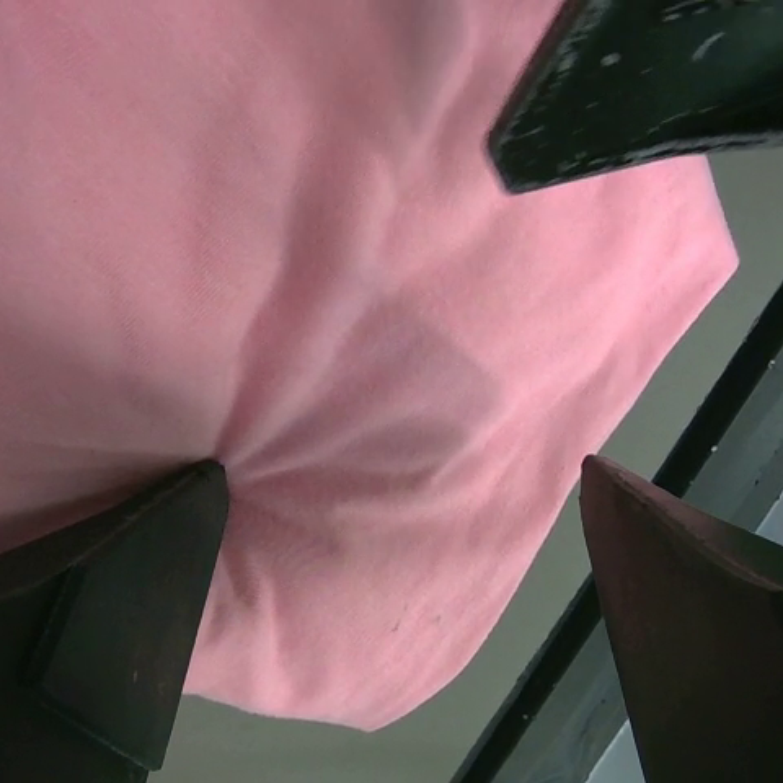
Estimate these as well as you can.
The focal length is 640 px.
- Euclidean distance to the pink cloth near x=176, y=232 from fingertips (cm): 7.1
